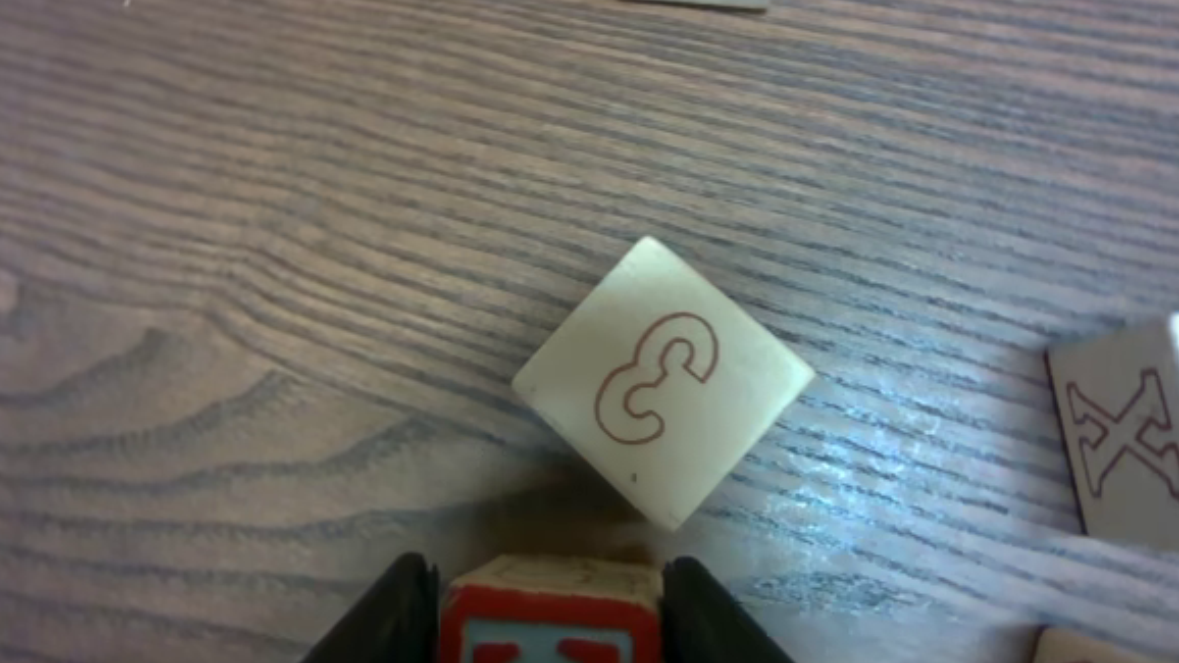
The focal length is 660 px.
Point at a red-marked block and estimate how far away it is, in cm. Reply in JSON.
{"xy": [545, 659], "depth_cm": 7.6}
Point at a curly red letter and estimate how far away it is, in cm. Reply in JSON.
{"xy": [663, 409], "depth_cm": 8.8}
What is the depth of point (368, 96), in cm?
13.9
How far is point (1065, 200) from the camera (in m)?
0.114
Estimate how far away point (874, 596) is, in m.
0.108
